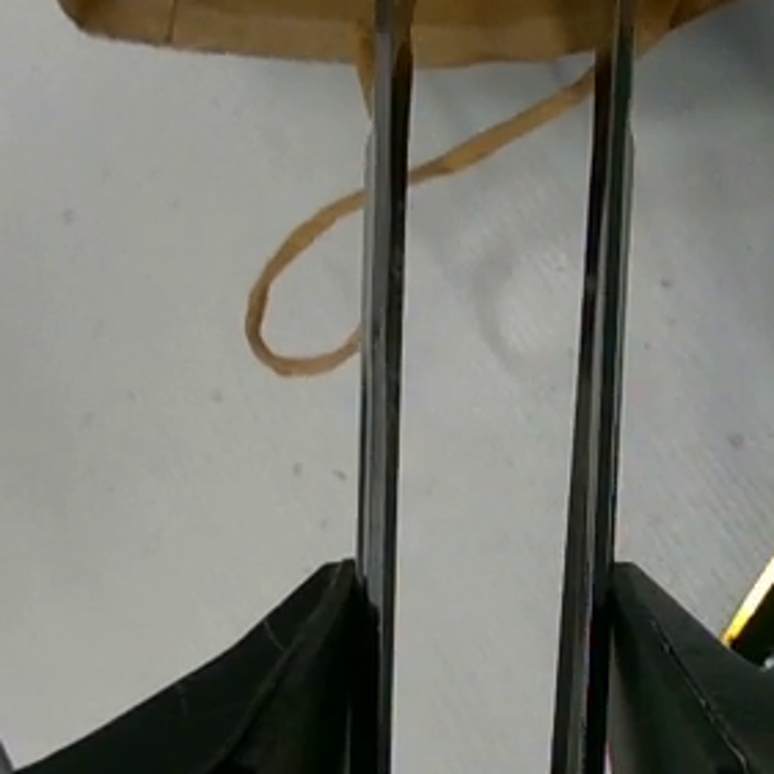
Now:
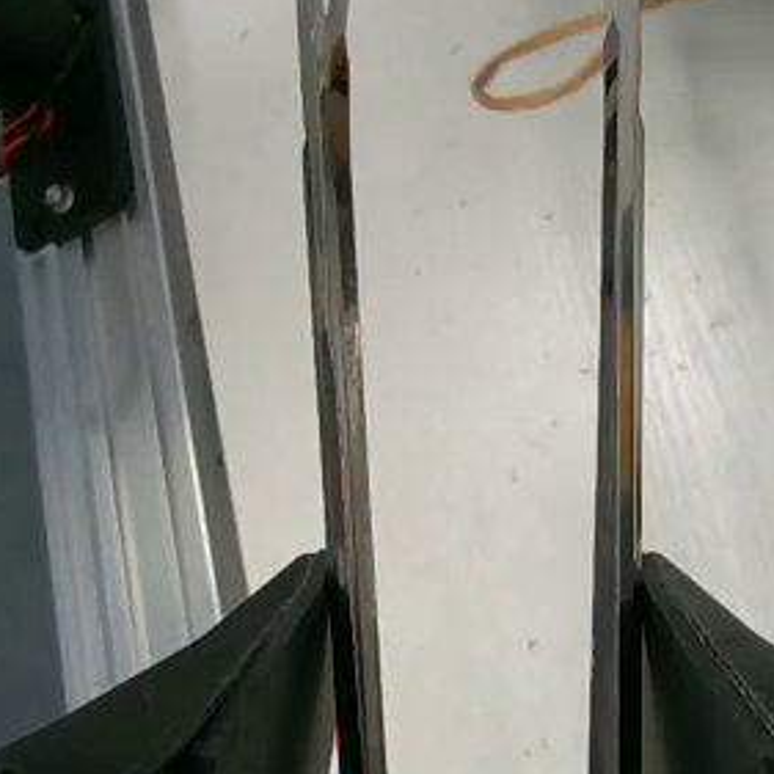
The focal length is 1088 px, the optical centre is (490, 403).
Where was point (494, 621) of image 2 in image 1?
out of view
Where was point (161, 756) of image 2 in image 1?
on the gripper
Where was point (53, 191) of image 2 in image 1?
out of view
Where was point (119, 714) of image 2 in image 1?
on the gripper
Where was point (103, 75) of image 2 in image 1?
out of view
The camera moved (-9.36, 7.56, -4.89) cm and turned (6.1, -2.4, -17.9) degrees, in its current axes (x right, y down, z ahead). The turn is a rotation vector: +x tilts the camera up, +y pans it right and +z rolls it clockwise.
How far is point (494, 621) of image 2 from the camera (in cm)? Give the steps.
Match in image 1: out of view, so can't triangulate
Estimated depth ≈ 37.2 cm
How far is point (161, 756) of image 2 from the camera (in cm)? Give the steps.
Match in image 1: it moves with the camera, so can't triangulate
Estimated depth ≈ 7.9 cm
